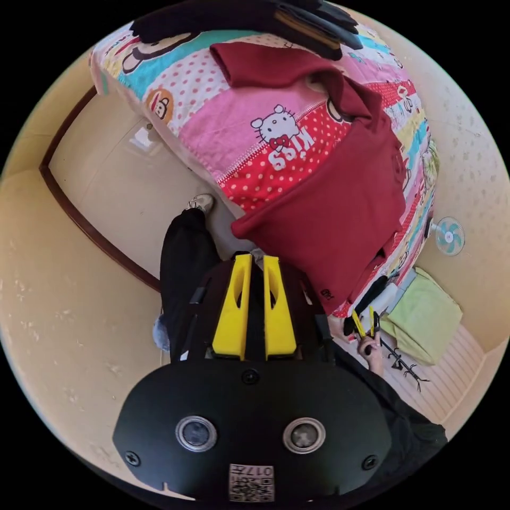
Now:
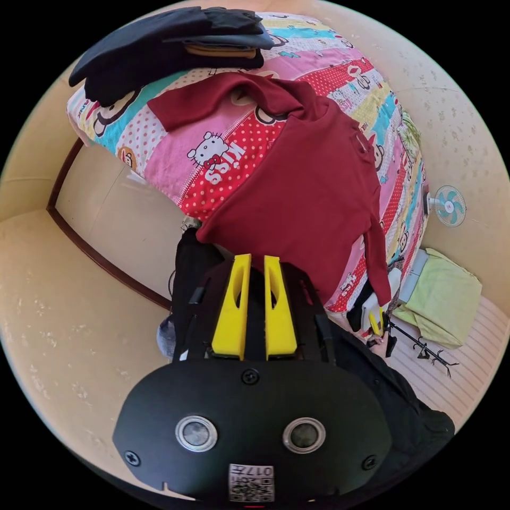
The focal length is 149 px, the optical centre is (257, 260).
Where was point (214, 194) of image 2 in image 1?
[273, 182]
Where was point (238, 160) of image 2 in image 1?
[306, 150]
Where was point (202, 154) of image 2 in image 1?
[269, 129]
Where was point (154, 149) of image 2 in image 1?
[207, 101]
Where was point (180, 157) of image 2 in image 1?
[241, 123]
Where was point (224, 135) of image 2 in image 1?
[297, 116]
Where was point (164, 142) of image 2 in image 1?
[223, 97]
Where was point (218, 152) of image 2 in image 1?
[288, 132]
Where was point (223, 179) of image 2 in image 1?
[287, 167]
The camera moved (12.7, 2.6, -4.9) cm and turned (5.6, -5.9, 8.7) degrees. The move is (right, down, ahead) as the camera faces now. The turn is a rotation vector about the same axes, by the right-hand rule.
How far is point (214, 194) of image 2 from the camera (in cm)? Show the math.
In image 1: (273, 182)
Lens distortion: too large to triangulate
Estimated depth ≈ 29.6 cm
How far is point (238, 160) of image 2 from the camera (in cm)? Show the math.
In image 1: (306, 150)
Lens distortion: too large to triangulate
Estimated depth ≈ 28.6 cm
